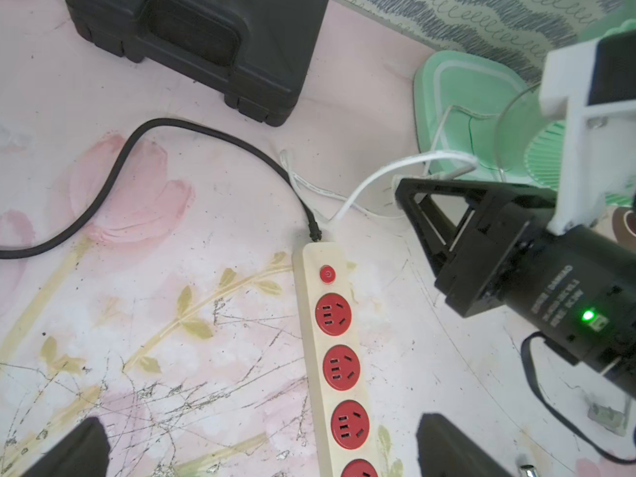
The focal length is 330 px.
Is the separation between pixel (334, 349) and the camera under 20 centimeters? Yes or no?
no
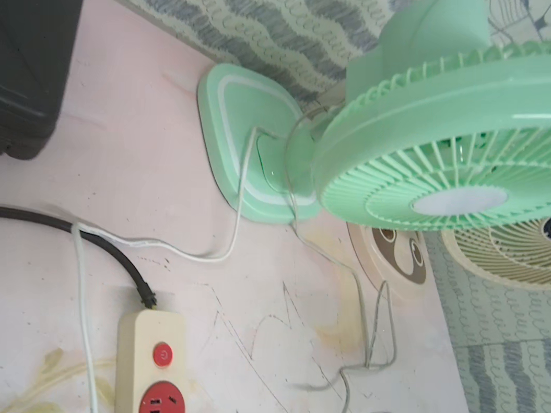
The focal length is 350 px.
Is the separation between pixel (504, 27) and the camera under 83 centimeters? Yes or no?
yes
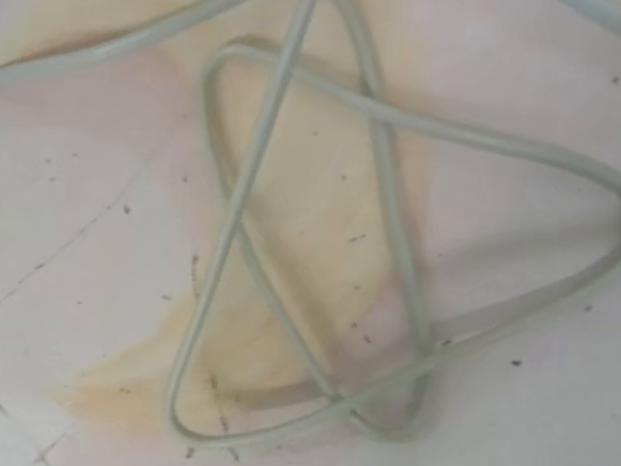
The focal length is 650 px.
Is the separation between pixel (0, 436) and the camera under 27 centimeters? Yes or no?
yes
